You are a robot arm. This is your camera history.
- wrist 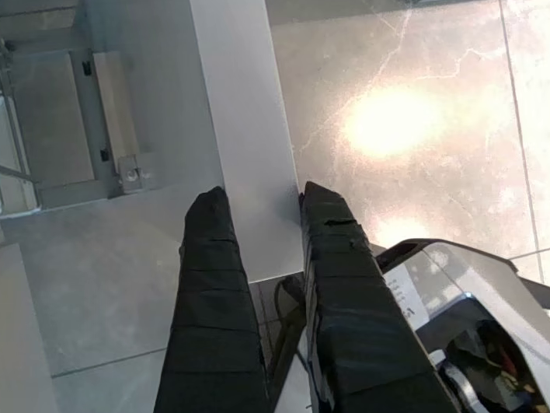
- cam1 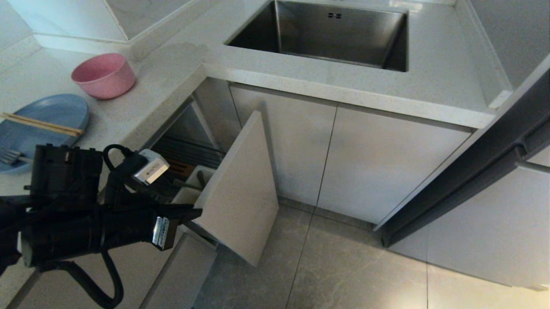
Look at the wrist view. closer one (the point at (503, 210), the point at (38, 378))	The point at (38, 378).
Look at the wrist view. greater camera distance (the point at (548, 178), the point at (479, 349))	The point at (548, 178).
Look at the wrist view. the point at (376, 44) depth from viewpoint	98 centimetres.
